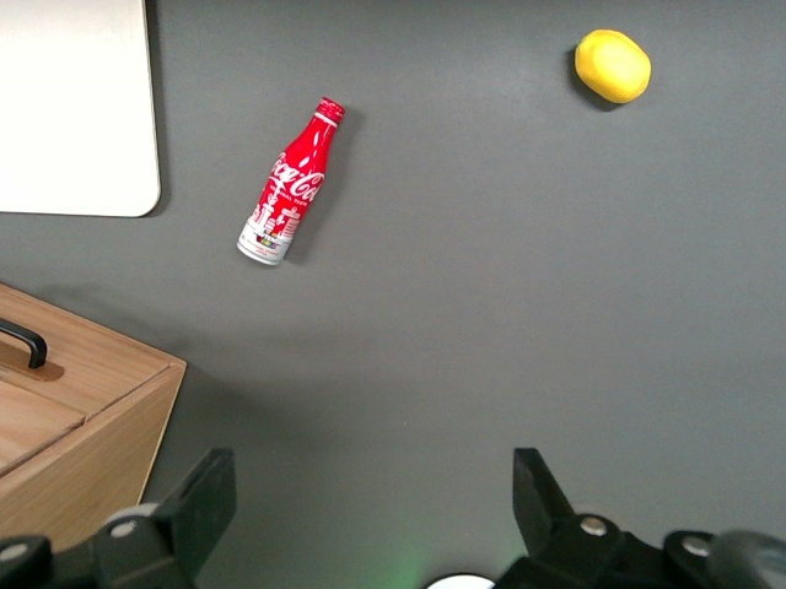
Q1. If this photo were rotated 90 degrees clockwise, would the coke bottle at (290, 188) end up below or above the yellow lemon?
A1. Above

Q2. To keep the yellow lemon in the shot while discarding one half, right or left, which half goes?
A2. Left

